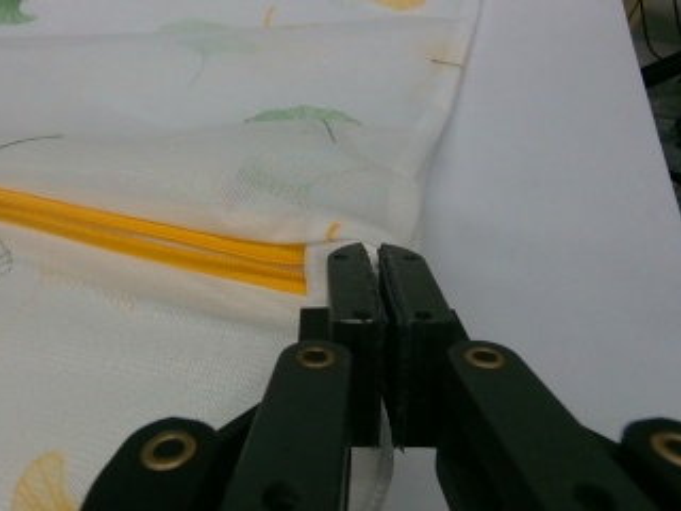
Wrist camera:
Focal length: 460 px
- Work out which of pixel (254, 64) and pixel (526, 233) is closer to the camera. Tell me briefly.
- Pixel (526, 233).
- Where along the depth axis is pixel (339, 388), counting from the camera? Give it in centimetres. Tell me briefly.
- Around 6.3 cm.
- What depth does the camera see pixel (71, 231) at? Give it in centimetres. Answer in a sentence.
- That's 17.0 cm.
